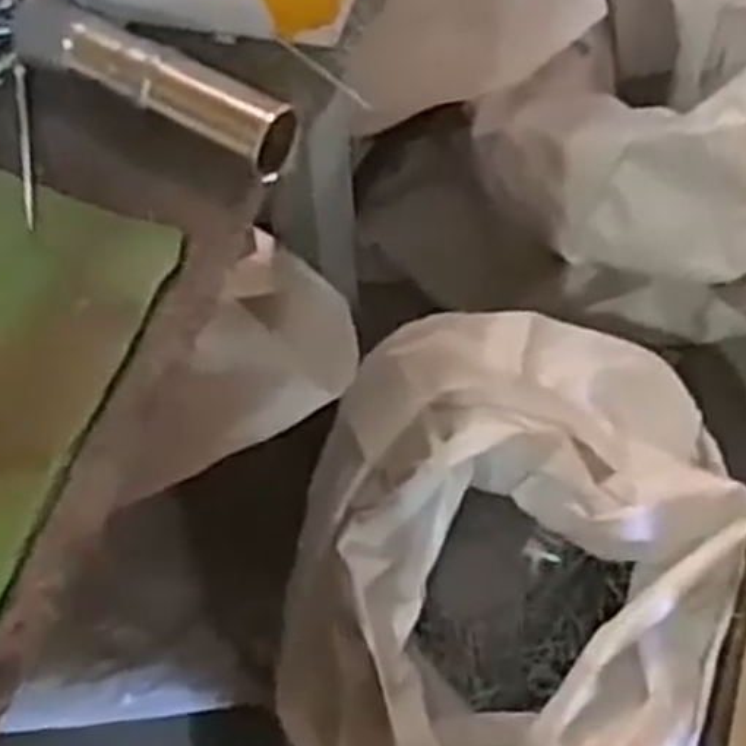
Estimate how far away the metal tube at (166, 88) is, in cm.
44.5
